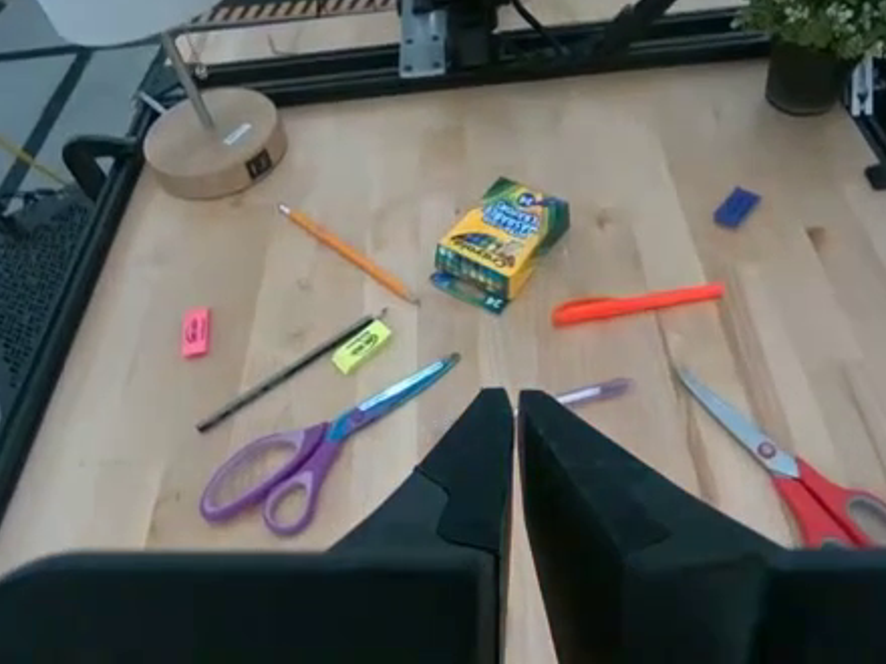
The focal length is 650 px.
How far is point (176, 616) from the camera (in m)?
0.036
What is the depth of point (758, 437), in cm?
43.6
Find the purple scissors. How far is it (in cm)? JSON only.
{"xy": [315, 441], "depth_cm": 46.4}
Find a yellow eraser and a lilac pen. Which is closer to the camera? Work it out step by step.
Yellow eraser: pixel (367, 341), depth ≈ 51.6 cm
Lilac pen: pixel (593, 393), depth ≈ 46.9 cm
Compare the depths: 46.9 < 51.6
Answer: lilac pen
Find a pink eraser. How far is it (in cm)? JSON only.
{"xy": [198, 318], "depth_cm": 54.9}
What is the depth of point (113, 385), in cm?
52.3
